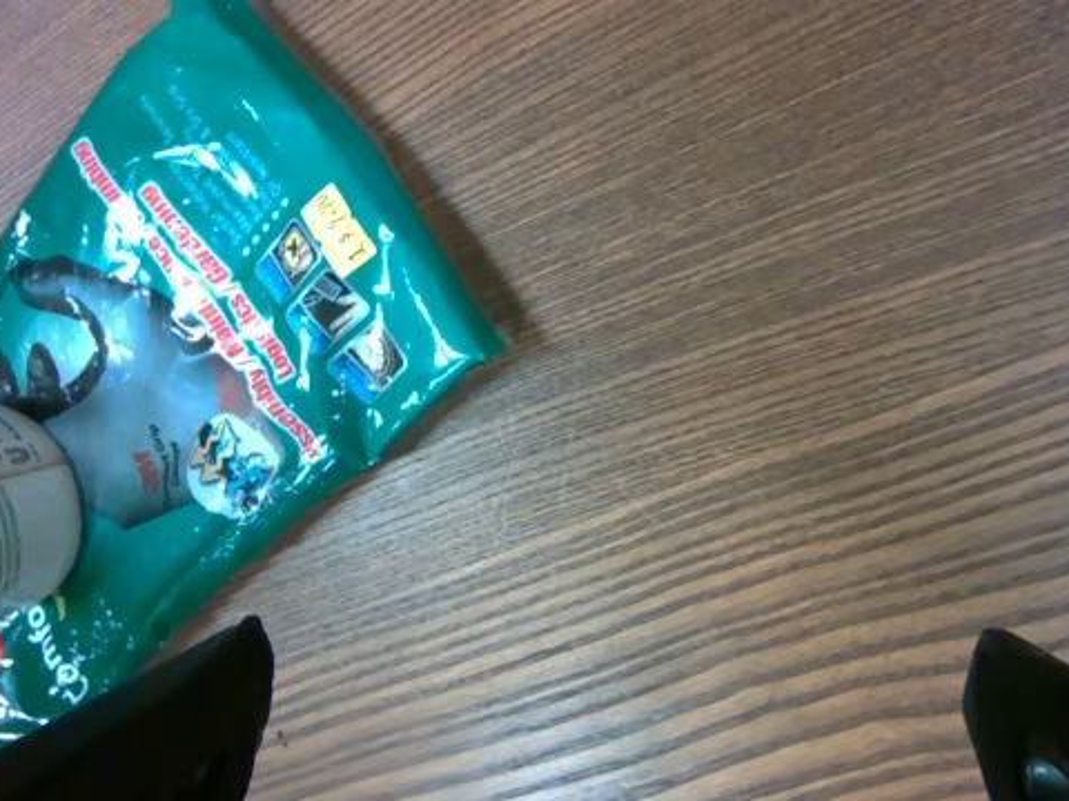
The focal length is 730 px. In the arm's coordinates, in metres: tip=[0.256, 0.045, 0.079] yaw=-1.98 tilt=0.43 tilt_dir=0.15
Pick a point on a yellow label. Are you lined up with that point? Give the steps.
Yellow label: at (337, 230)
Where the gripper would land: (704, 515)
Offset right in the image ≈ -0.091 m
Offset up in the image ≈ 0.071 m
Image right, in the arm's axes = (cos(yaw), sin(yaw)) = (cos(-1.98), sin(-1.98)) = (-0.398, -0.917)
Image up, in the arm's axes = (-sin(yaw), cos(yaw)) = (0.917, -0.398)
Move = offset right × image right + offset up × image up = -0.091 × (-0.398, -0.917) + 0.071 × (0.917, -0.398) = (0.101, 0.055) m
Goal = tip + move = (0.256, 0.045) + (0.101, 0.055) = (0.357, 0.100) m
Distance to move = √(0.101² + 0.055²) = 0.115 m
Lined up (within 0.02 m)? 0.115 ≥ 0.02, so no
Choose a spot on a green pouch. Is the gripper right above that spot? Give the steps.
Green pouch: at (217, 314)
Where the gripper would land: (704, 515)
Offset right in the image ≈ -0.132 m
Offset up in the image ≈ 0.050 m
Image right, in the arm's axes = (cos(yaw), sin(yaw)) = (cos(-1.98), sin(-1.98)) = (-0.398, -0.917)
Image up, in the arm's axes = (-sin(yaw), cos(yaw)) = (0.917, -0.398)
Move = offset right × image right + offset up × image up = -0.132 × (-0.398, -0.917) + 0.050 × (0.917, -0.398) = (0.098, 0.101) m
Goal = tip + move = (0.256, 0.045) + (0.098, 0.101) = (0.354, 0.146) m
Distance to move = √(0.098² + 0.101²) = 0.141 m
Lined up (within 0.02 m)? 0.141 ≥ 0.02, so no
